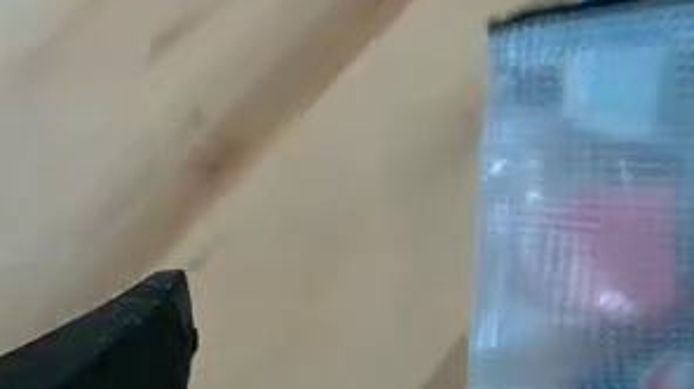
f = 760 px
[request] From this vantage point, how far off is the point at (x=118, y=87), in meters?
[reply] The distance from the camera to the point at (x=118, y=87) is 0.27 meters.
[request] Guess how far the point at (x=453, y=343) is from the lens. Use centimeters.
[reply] The distance from the camera to the point at (x=453, y=343) is 24 centimeters.
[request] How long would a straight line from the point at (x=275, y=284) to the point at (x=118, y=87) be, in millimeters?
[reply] The point at (x=118, y=87) lies at a distance from the point at (x=275, y=284) of about 91 millimeters.
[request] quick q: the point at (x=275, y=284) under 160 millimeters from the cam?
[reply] Nope.
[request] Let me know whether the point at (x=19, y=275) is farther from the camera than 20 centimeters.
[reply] Yep.
